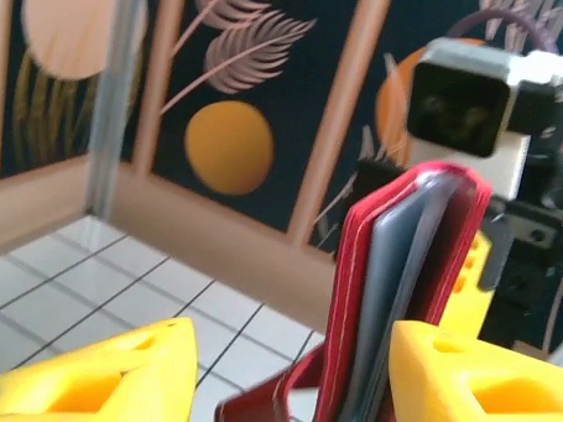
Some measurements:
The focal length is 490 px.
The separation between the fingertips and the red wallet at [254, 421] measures 6 cm.
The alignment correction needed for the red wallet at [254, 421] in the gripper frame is 1 cm left and 5 cm down.
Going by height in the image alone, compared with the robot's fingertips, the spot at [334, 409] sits lower.
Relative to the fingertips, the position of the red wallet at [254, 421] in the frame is lower.
